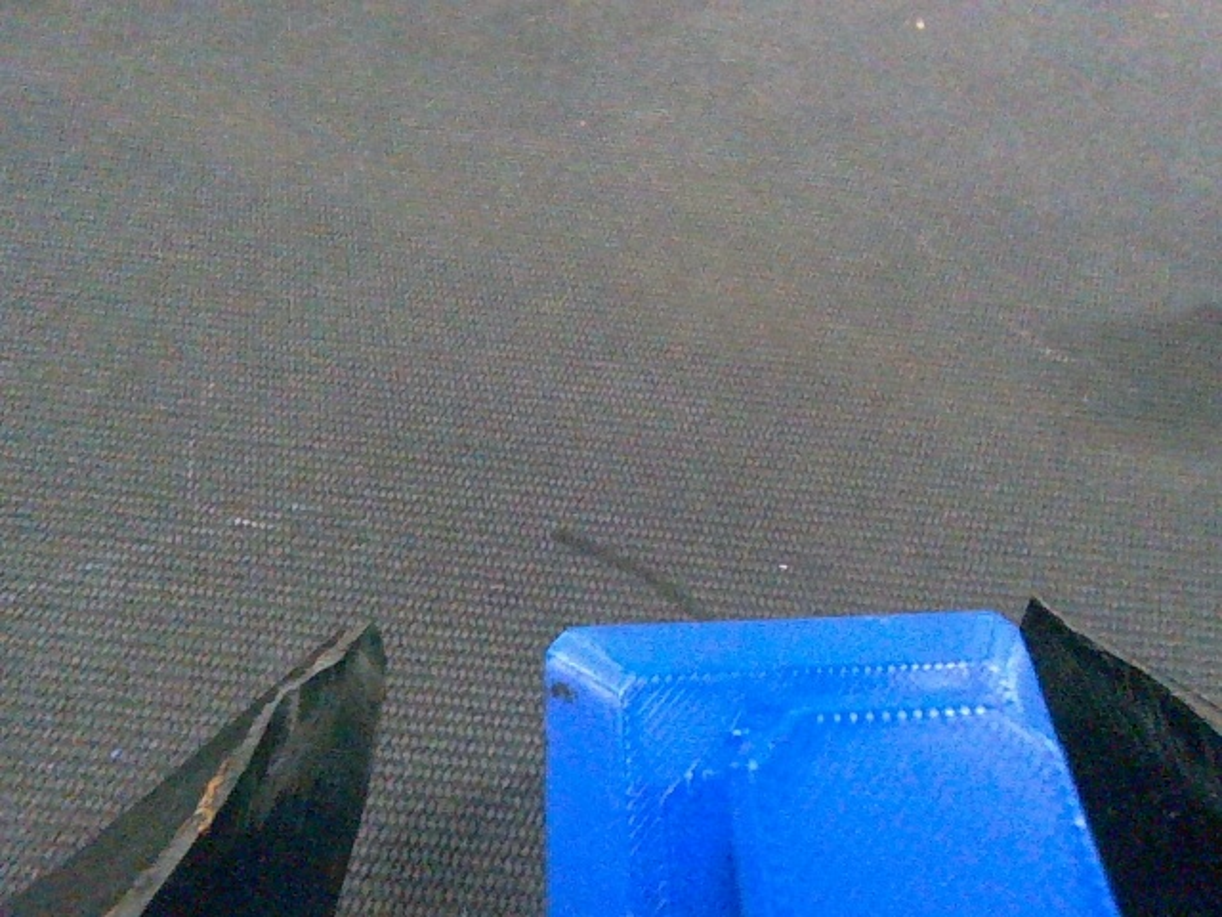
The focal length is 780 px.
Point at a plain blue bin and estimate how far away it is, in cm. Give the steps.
Position in the image: (825, 765)
Edges: (548, 764), (1066, 764)
Apparent size = 1066 - 548 = 518 px
True size: about 4.5 cm
Depth = focal length * true size / apparent size = 780 * 4.5 / 518 = 6.8 cm
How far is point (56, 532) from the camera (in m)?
0.145
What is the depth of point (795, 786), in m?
0.064
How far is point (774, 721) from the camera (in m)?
0.069
